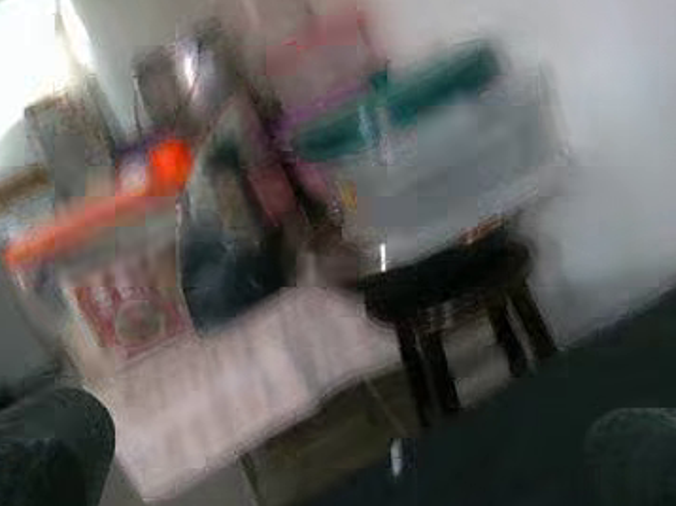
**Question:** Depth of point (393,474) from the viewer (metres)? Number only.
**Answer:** 0.794

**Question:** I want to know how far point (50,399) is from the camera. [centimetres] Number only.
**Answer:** 9.0

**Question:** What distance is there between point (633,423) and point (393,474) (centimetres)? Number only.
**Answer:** 73.0

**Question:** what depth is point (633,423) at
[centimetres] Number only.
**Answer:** 9.6

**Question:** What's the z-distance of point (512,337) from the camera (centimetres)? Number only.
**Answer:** 115.0

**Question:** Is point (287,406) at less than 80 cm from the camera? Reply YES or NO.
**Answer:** NO

